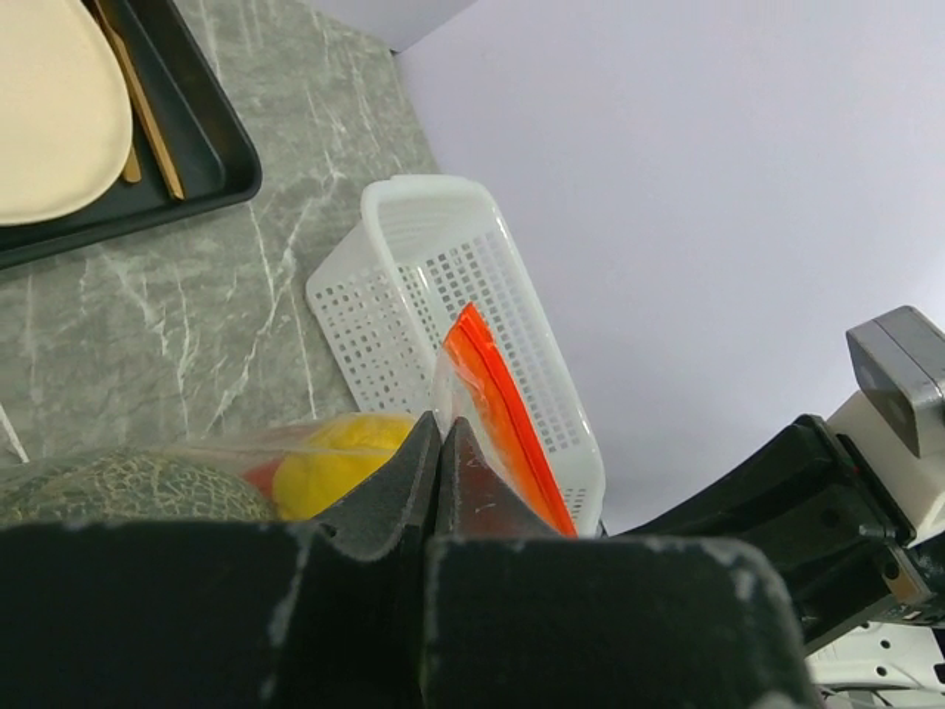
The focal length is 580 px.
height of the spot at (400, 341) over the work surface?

84 millimeters

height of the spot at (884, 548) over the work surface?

312 millimeters

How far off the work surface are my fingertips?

222 millimeters

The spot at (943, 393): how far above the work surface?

343 millimeters

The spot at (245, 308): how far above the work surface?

0 millimeters

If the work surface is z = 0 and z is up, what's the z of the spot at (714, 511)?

258 millimeters

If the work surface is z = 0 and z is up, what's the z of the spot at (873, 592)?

304 millimeters

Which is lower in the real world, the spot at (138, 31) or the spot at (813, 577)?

The spot at (138, 31)

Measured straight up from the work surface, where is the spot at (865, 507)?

311 millimeters

